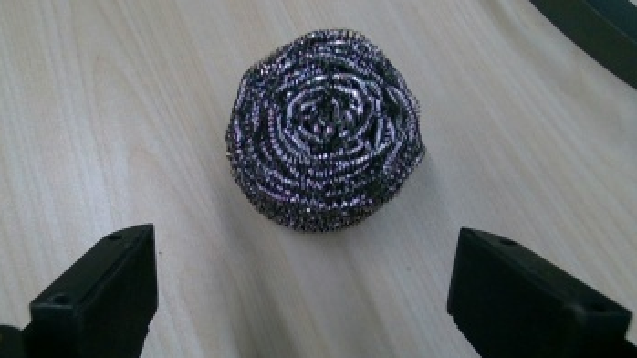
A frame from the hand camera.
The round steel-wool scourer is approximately 5.6cm in width.
